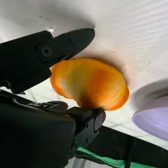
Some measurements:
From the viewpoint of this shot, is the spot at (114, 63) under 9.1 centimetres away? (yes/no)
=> no
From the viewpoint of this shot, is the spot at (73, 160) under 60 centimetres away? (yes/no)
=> no
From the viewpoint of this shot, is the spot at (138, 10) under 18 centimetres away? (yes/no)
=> yes
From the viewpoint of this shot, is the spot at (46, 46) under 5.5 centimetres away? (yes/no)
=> no
